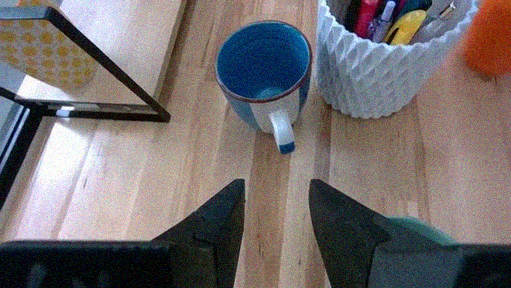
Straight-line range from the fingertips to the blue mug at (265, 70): 202 mm.
